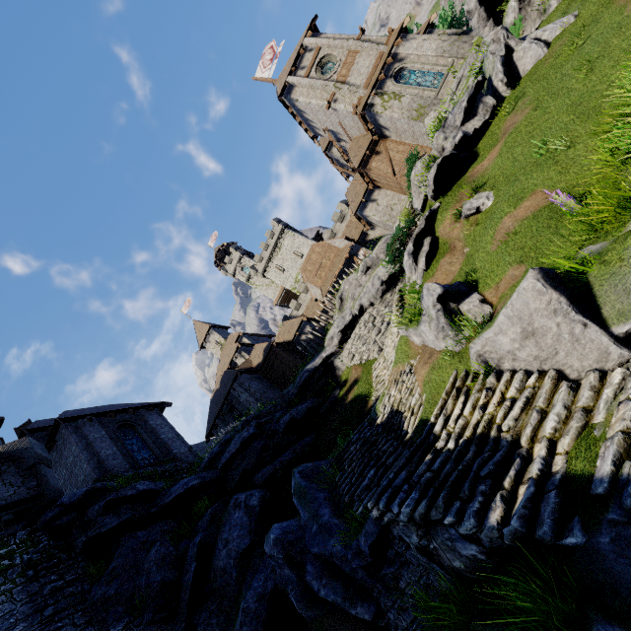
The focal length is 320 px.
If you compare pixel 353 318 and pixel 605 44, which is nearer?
pixel 605 44

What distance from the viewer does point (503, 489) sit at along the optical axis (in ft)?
15.7

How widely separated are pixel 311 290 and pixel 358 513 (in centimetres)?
2519

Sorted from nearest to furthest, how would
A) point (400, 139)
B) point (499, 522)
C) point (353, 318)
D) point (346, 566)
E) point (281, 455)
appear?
point (499, 522), point (346, 566), point (281, 455), point (353, 318), point (400, 139)

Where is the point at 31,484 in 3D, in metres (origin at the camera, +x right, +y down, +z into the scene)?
(-12.81, 7.62, 14.21)

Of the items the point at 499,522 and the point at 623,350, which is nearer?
the point at 499,522

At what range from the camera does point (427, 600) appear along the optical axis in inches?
228

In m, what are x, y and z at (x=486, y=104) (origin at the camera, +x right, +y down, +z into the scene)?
(7.04, -8.70, 12.98)

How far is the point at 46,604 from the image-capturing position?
1105 centimetres

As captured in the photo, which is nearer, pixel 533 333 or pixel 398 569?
pixel 533 333

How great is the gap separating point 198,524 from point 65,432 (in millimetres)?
10215

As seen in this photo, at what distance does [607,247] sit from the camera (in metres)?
5.22

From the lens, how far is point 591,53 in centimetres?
901

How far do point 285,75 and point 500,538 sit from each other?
35995mm

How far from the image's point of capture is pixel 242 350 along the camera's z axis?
118ft

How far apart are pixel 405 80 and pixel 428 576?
28.6 meters

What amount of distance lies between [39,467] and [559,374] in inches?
811

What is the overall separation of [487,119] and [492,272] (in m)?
8.37

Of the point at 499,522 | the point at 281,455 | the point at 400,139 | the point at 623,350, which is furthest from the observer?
the point at 400,139

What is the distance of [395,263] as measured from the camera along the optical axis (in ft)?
46.2

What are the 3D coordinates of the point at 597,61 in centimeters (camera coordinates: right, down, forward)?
(765, -687, 854)

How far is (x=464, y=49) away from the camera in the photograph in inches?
832

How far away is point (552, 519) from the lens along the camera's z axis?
154 inches
